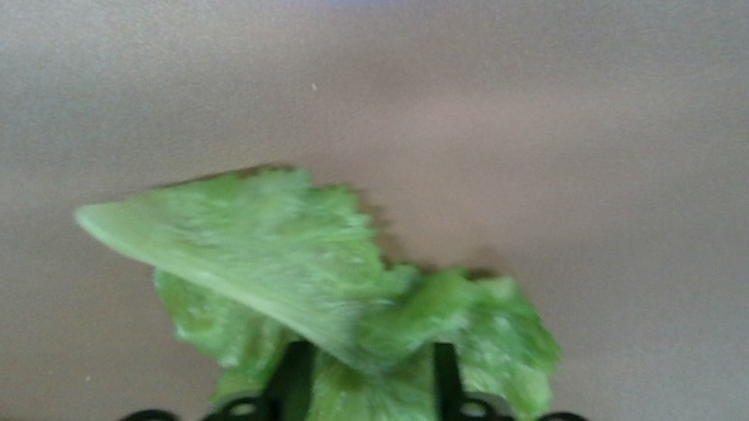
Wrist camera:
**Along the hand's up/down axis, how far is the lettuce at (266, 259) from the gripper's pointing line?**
up by 0.044 m

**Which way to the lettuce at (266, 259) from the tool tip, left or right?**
left

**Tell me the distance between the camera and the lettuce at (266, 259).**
~0.137 m

